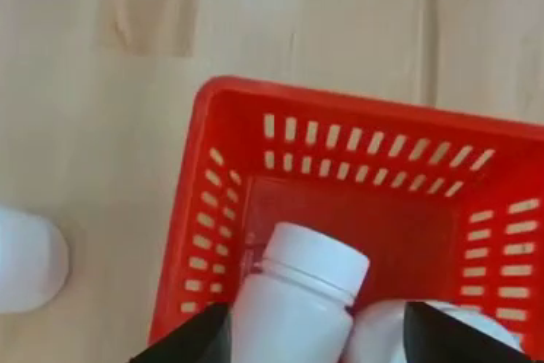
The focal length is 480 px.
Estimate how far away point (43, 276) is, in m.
0.174
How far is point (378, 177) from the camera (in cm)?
18.0
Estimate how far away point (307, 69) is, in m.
0.200
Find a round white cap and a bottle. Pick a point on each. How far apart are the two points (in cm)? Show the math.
Round white cap: at (309, 251), depth ≈ 15.0 cm
Bottle: at (290, 319), depth ≈ 14.9 cm
Gap across the image ≈ 2.2 cm
Depth gap = 15.0 - 14.9 = 0.1 cm
Distance = sqrt(gap across the image^2 + depth gap^2) = sqrt(2.2^2 + 0.1^2) = 2.2 cm
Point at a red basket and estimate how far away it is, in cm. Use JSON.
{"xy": [433, 185], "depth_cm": 18.0}
